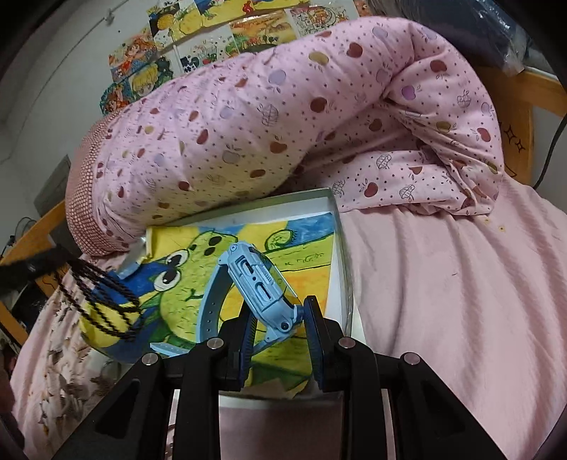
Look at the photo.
In the real scene, the light blue watch at (255, 280) and the spot at pixel (274, 88) are separated by 19 cm, point to point.
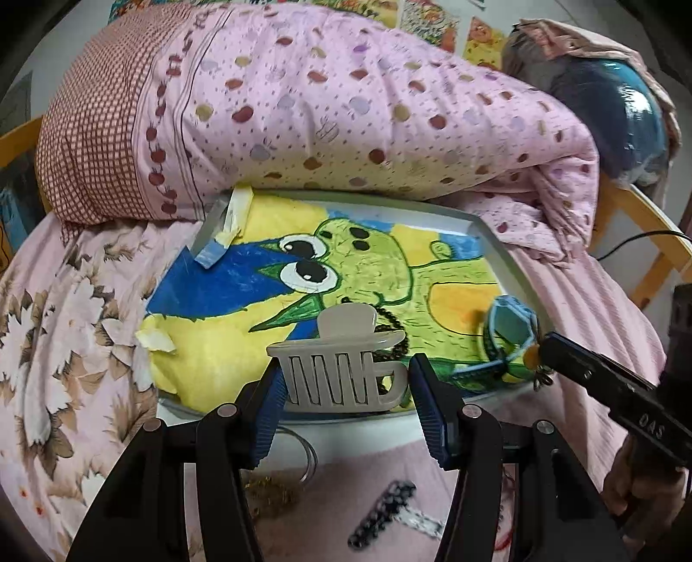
In the real scene, the rolled pink dotted quilt at (346, 108) and the spot at pixel (416, 179) are separated by 12 cm, point to point.
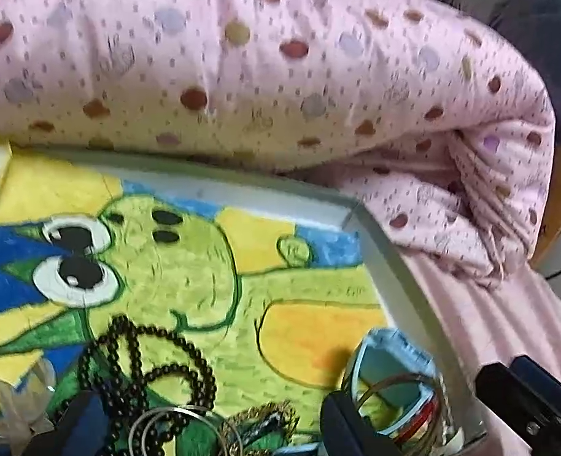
In the real scene, the light-blue watch at (383, 377) and the shallow white box at (402, 278) are separated by 11 cm, point to point.
